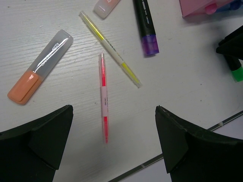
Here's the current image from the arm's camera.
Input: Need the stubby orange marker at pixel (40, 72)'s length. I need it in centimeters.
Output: 11.7 cm
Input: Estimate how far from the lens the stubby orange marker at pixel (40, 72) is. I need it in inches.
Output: 7.8 in
